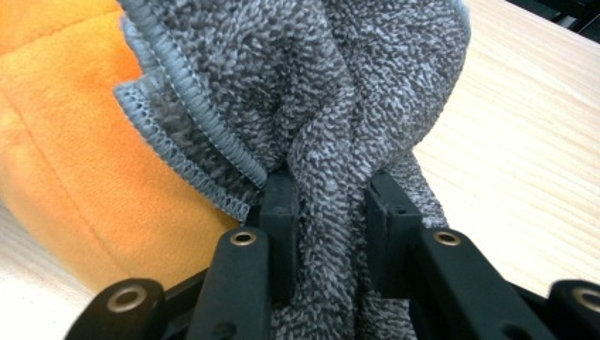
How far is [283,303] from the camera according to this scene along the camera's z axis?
0.253ft

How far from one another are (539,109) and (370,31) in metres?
0.28

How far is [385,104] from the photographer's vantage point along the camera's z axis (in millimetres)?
88

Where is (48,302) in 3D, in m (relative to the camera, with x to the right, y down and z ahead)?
(-0.121, 0.064, 0.147)

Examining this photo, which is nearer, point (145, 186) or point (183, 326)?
point (183, 326)

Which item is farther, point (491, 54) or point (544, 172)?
point (491, 54)

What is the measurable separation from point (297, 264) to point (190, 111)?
0.05 m

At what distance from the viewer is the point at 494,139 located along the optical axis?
0.831ft

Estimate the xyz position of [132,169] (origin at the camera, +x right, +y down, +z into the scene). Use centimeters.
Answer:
(-5.1, 0.0, 9.4)

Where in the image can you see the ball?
[71,142]

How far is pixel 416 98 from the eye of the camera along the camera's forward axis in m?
0.09

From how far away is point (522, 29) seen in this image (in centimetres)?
34.6

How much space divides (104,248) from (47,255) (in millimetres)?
98

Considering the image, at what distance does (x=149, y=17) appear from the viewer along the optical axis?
7.1cm

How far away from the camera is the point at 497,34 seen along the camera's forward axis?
33.1 centimetres

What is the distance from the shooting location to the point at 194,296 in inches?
2.68

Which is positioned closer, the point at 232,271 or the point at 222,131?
the point at 232,271

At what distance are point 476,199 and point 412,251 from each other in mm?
180

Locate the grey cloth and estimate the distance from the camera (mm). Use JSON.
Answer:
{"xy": [319, 85], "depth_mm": 82}
